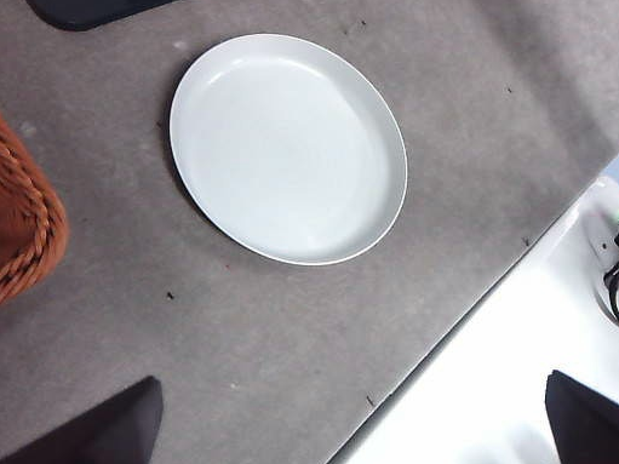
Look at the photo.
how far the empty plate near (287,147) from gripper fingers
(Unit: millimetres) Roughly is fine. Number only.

328

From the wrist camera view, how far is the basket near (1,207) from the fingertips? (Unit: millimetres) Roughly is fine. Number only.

263

